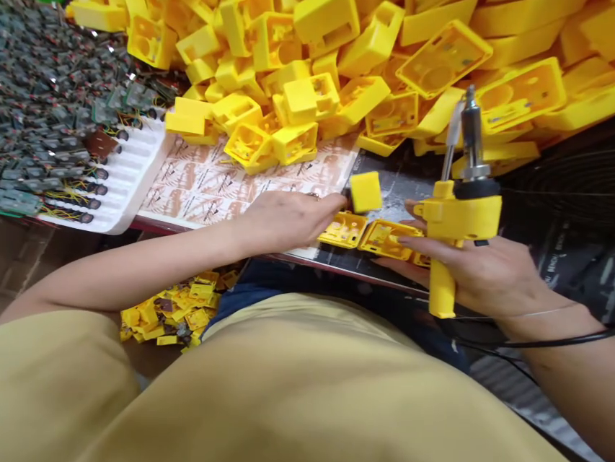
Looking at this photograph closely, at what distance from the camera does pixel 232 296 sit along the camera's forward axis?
1.298 ft

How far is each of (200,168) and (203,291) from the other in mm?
314

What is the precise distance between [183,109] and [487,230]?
0.309 meters

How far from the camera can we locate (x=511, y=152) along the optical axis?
0.261 m

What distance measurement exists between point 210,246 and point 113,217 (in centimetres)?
15.9

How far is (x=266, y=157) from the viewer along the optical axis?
0.263m

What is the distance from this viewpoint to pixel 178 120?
0.242 metres

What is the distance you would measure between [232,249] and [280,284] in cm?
22.7

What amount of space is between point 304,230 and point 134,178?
0.234m

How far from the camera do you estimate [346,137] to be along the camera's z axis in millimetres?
306

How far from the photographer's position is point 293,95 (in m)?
0.221

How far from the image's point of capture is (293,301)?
0.347 meters

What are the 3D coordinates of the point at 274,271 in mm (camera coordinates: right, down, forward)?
(-62, 99, 414)

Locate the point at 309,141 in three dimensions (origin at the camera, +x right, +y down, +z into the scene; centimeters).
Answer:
(-0.1, -13.1, 26.9)

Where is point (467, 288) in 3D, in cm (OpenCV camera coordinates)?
(11.6, 5.8, 21.2)

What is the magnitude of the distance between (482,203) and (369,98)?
0.158 m

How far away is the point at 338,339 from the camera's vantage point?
0.685 ft

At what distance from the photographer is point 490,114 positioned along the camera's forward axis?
0.760ft
